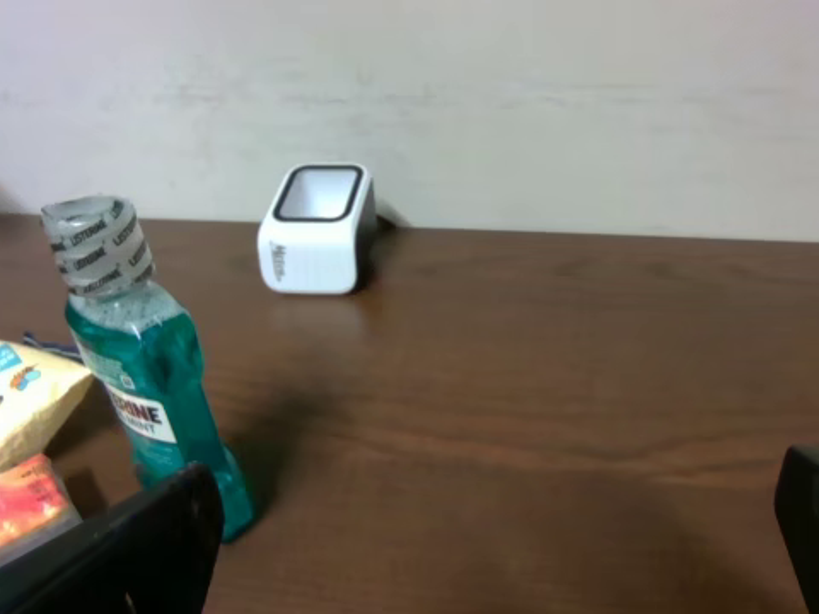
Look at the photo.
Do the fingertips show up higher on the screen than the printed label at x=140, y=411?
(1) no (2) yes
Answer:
1
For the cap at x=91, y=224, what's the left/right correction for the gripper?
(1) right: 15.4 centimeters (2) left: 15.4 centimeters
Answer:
2
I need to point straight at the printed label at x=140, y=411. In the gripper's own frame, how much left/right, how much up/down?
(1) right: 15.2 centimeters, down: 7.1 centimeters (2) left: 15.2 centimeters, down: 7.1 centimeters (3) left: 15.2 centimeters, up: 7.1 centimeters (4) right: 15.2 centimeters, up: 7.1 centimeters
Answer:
2
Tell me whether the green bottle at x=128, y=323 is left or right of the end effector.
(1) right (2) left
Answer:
2
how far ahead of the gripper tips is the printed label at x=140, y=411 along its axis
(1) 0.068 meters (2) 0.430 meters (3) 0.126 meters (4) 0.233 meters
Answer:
3
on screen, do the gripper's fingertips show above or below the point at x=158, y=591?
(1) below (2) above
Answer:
2
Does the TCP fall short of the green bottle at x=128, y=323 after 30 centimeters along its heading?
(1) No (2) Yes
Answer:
1
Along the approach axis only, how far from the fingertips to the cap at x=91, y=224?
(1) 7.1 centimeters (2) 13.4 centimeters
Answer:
2
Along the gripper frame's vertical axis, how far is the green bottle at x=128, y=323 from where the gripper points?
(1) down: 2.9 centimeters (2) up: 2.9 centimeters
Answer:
1
